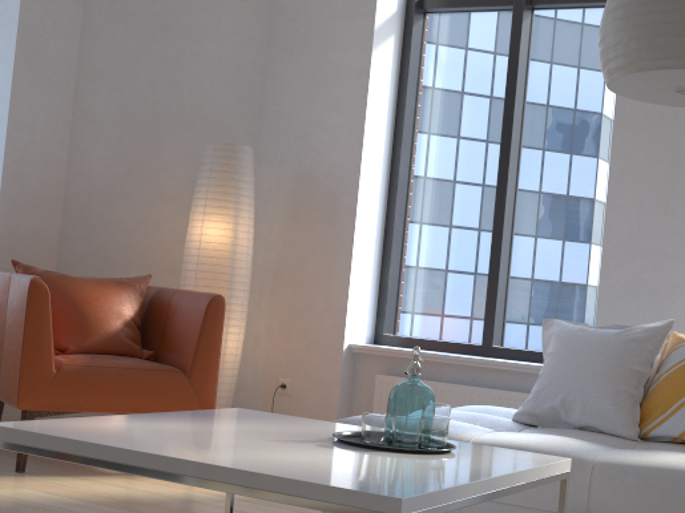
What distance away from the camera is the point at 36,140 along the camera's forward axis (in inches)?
233

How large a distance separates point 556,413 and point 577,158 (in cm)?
210

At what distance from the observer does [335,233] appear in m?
6.15

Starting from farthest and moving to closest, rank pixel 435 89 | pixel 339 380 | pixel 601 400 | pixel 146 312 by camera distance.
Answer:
1. pixel 435 89
2. pixel 339 380
3. pixel 146 312
4. pixel 601 400

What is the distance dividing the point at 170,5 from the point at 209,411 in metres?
3.33

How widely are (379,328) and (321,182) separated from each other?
2.80 feet

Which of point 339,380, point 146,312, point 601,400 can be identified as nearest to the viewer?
point 601,400

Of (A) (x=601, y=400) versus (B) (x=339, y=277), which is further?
(B) (x=339, y=277)

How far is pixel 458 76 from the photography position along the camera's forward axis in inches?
252

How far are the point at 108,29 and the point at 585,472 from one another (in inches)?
148

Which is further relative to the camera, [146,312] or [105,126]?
[105,126]

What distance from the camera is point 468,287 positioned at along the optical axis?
6.27 metres

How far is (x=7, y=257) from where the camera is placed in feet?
19.0

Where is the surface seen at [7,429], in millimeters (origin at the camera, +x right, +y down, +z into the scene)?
(-779, 404, 2740)

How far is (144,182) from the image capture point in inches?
246

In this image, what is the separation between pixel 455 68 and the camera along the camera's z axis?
6.41 metres

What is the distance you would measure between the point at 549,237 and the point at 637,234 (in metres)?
0.74

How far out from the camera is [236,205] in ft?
19.2

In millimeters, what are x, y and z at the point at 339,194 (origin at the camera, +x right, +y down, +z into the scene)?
(-14, -322, 6152)

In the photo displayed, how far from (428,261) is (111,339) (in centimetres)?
195

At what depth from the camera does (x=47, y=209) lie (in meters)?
6.02

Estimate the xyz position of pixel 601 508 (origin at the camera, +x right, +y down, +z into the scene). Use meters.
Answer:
(0.78, 0.76, 3.54)
